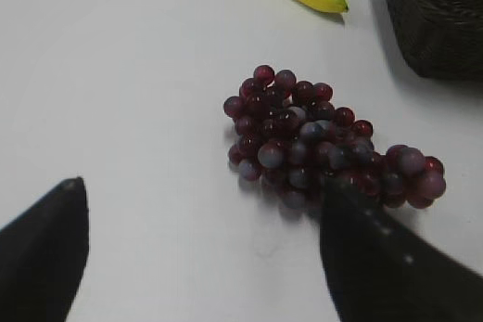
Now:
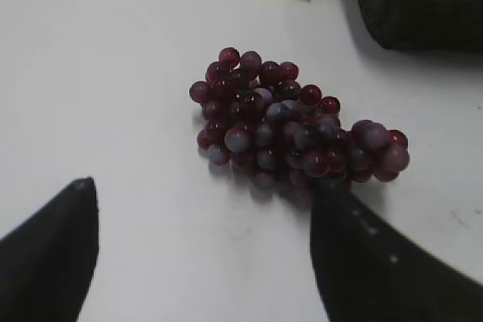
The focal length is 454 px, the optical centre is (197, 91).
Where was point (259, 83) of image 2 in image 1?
[292, 103]
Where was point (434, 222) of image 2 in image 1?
[467, 254]
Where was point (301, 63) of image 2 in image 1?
[334, 85]
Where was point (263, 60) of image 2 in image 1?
[298, 80]
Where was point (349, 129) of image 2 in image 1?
[383, 153]
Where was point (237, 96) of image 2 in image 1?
[271, 113]
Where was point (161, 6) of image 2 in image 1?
[197, 23]
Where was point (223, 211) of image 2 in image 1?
[251, 227]
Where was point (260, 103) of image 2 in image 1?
[294, 121]
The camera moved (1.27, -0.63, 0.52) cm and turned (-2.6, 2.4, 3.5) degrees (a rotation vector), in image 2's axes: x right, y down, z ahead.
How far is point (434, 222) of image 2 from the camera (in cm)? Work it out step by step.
Match in image 1: (467, 254)
Lens distortion: small
Without the rotation = (467, 254) rotated by (2.6, -2.4, -3.5) degrees = (447, 212)
Disparity in x = 447 - 434 = 13 px
Pixels from centre = 447 - 197 = 250 px
Depth = (focal length · move right - pixels from centre · move ahead) / disparity = (454 · 1.27 - 250 · 0.52) / 13 = (576.58 - 130) / 13 = 446.58 / 13 = 34.4 cm
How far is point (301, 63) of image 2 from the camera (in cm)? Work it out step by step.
Match in image 1: (334, 85)
Lens distortion: small
Without the rotation = (334, 85) rotated by (2.6, -2.4, -3.5) degrees = (313, 57)
Disparity in x = 313 - 301 = 12 px
Pixels from centre = 313 - 197 = 116 px
Depth = (focal length · move right - pixels from centre · move ahead) / disparity = (454 · 1.27 - 116 · 0.52) / 12 = (576.58 - 60.32) / 12 = 516.26 / 12 = 43.0 cm
